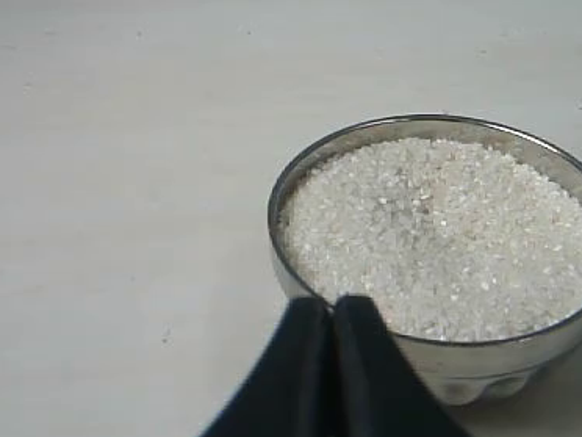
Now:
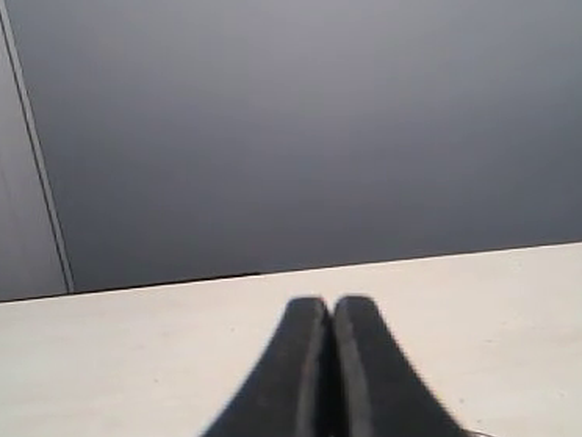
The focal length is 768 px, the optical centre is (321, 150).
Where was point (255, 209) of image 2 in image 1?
out of view
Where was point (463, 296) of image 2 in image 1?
[454, 6]
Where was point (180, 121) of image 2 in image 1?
out of view
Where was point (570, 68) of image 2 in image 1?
out of view
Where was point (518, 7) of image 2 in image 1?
out of view
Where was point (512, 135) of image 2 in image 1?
out of view
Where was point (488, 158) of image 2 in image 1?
out of view
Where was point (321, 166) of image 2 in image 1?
out of view
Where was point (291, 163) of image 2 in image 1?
out of view
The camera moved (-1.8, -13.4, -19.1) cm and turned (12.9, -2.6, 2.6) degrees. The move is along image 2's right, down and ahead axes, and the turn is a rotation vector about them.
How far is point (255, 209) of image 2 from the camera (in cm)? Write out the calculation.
Same point in image 1: out of view, so can't triangulate
Depth ≈ 113.1 cm
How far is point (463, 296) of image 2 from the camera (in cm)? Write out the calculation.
Same point in image 1: (454, 6)
Lens distortion: small
Corrected for the turn = (454, 6) rotated by (-12.9, 2.6, -2.6) degrees = (485, 173)
Disparity in y = 173 - 296 = -123 px
Pixels from centre = 173 - 150 = 23 px
Depth = (focal length · move down - pixels from centre · move ahead) / disparity = (768 · (-13.4) - 23 · (-19.1)) / (-123) = (-10291.2 - (-439.3)) / (-123) = -9851.9 / (-123) = 80.1 cm
